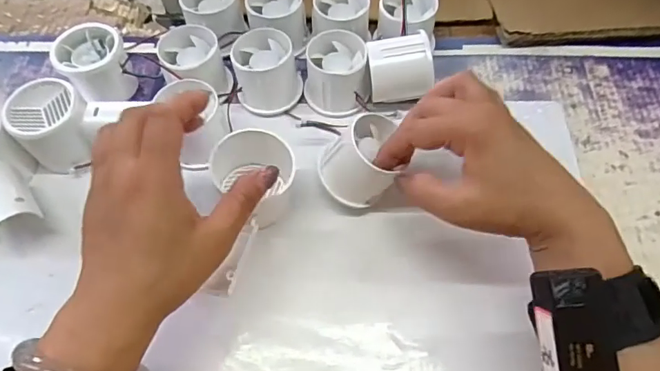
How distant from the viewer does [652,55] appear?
0.439 meters

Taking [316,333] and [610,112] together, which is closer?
[316,333]

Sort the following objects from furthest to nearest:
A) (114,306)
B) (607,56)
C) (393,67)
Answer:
1. (607,56)
2. (393,67)
3. (114,306)

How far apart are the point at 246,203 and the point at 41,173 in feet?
0.749

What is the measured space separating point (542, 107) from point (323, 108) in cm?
19.2

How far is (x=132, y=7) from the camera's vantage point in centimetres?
49.2

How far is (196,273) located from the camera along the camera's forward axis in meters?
0.262

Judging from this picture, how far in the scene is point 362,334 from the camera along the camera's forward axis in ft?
1.075

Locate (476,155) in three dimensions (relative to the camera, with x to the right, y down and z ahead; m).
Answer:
(0.087, -0.018, 0.279)

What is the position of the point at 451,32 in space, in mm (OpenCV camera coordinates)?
(119, -150, 460)

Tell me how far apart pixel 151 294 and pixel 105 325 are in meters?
0.025

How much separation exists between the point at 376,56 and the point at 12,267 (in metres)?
0.325

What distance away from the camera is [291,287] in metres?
0.340

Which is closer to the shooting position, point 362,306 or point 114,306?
point 114,306

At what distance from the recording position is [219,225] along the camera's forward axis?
0.885 ft

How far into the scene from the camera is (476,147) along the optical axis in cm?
28.0

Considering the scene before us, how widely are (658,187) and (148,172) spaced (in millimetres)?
381

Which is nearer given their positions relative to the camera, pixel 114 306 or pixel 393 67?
pixel 114 306

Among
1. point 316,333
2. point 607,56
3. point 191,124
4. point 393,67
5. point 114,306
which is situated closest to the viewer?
point 114,306

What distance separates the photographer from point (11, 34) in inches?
18.59

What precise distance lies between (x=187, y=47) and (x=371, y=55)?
160 mm

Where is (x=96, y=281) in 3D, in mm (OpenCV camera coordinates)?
(-122, 50, 245)

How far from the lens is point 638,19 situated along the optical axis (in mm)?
444
